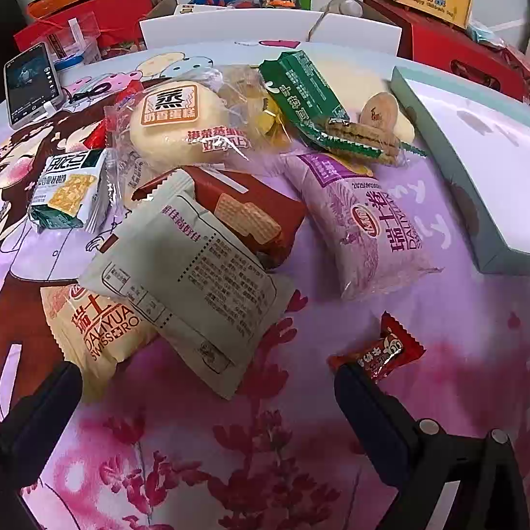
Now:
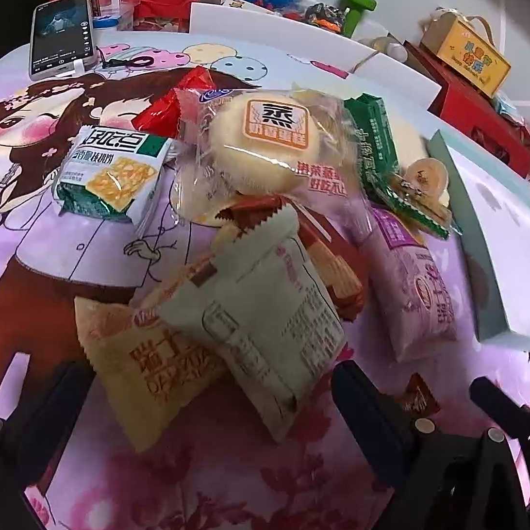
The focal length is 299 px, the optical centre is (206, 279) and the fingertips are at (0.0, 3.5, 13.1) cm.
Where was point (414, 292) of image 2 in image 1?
[351, 222]
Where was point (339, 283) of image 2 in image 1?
[256, 229]
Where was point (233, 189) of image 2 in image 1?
[158, 174]
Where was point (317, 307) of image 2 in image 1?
[225, 254]
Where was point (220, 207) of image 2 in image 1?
[134, 190]
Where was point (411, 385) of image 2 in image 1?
[382, 328]
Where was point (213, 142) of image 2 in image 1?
[131, 140]
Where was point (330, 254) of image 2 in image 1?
[238, 203]
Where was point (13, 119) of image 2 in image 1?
[1, 166]
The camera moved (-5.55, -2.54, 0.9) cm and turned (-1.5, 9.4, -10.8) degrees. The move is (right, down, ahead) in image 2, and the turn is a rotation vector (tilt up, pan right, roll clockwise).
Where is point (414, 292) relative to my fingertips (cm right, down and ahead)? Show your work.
Same point in image 1: (351, 222)
Lens distortion: too large to triangulate
Depth by eye ≈ 12.5 cm
Right of the camera ≈ 10.5 cm
Down from the camera ≈ 0.7 cm
Offset = (right, down, depth) - fingertips = (10.5, 0.7, 12.5) - (0.0, 3.5, 13.1) = (10.5, -2.8, -0.6) cm
Between the fingers? no
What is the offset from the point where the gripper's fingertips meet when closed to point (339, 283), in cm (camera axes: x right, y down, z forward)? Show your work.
Same point in image 1: (256, 229)
Lens distortion: small
Corrected for the turn = (256, 229) rotated by (1.5, -9.4, 10.8) degrees = (216, 227)
Parallax in x = 216 - 339 = -123 px
Pixels from centre = 216 - 206 = 10 px
Depth = (focal length * move right - pixels from centre * move ahead) / parallax = (299 * (-5.55) - 10 * 0.9) / (-123) = (-1659.45 - 9) / (-123) = -1668.45 / (-123) = 13.6 cm
Right of the camera ≈ 6.4 cm
Down from the camera ≈ 0.2 cm
Offset = (right, down, depth) - fingertips = (6.4, 0.2, 13.6) - (0.0, 3.5, 13.1) = (6.4, -3.3, 0.5) cm
Between the fingers? no
